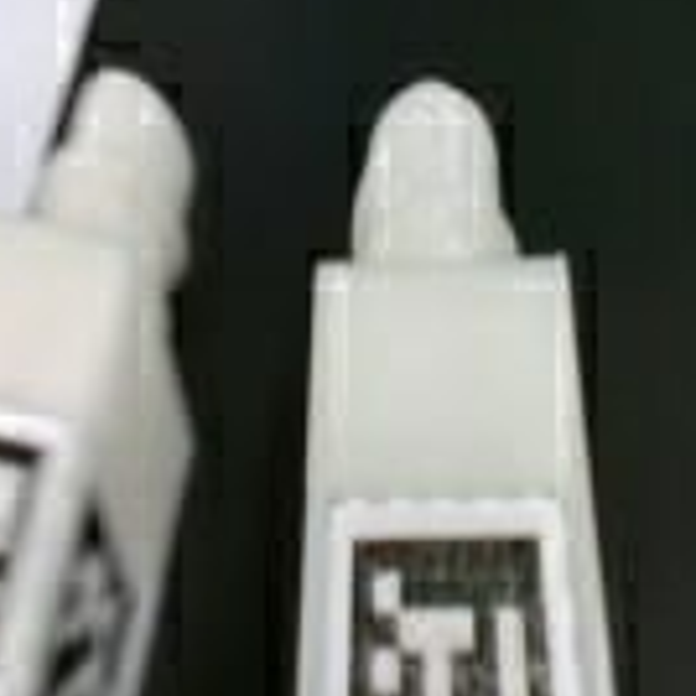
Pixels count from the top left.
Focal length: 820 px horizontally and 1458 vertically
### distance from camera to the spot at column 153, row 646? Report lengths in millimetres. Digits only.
135

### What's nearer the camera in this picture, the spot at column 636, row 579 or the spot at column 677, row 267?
spot at column 636, row 579

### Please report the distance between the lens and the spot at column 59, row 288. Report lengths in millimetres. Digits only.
122

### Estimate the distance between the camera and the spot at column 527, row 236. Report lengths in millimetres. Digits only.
160

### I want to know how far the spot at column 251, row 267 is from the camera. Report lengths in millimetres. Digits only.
162

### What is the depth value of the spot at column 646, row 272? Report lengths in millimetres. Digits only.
155

